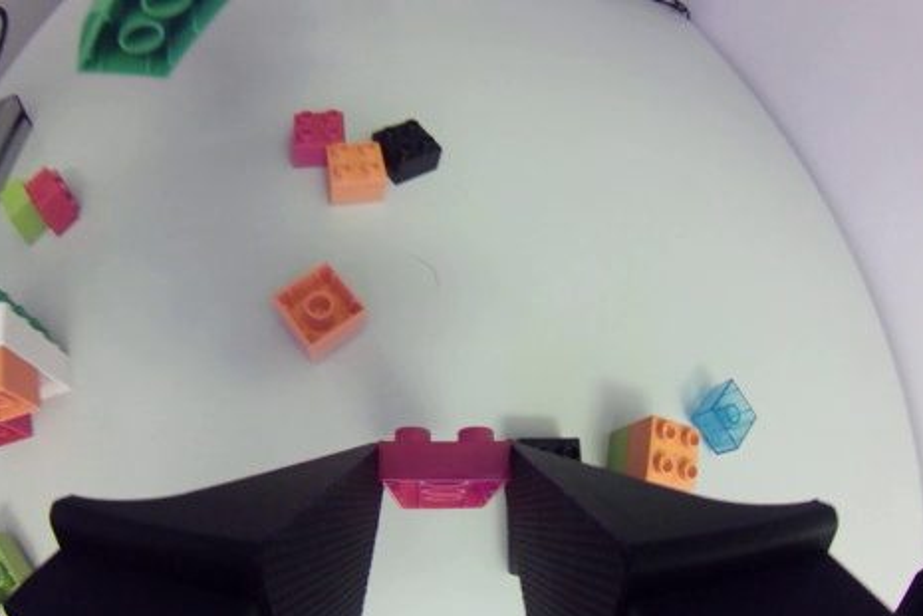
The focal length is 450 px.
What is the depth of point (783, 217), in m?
0.37
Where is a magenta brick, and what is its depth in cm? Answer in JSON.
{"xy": [445, 469], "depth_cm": 10.1}
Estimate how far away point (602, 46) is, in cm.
41.3
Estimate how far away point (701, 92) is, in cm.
43.7
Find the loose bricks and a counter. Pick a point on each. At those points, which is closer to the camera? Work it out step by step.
Loose bricks: pixel (320, 308), depth ≈ 20.4 cm
Counter: pixel (628, 239), depth ≈ 28.8 cm
Depths: 20.4 < 28.8
Answer: loose bricks
